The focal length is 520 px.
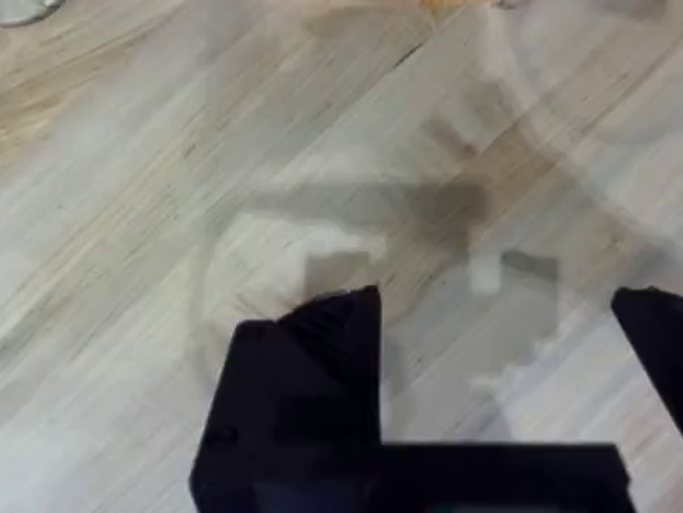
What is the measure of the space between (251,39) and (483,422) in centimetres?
33.4

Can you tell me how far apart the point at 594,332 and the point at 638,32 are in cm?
23.2

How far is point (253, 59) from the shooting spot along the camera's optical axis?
39.0cm

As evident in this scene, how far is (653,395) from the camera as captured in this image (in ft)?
1.247

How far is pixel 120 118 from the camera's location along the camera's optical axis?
1.289 feet

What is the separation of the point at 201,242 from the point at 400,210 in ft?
0.490

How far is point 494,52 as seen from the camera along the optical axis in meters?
0.385

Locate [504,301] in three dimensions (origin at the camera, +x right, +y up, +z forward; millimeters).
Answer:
(124, -34, 384)

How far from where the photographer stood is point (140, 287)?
392mm

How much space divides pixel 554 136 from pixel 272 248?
22.9 cm

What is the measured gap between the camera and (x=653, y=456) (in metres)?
0.380

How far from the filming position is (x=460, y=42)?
0.386m

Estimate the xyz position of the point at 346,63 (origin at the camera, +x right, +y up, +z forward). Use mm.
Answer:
(4, 144, 388)

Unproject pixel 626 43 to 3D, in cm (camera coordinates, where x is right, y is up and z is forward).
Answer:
(21.8, 16.3, 38.3)

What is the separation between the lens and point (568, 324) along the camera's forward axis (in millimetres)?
382

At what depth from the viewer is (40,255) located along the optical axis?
1.293 ft

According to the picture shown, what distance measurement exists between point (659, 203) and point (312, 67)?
0.283m
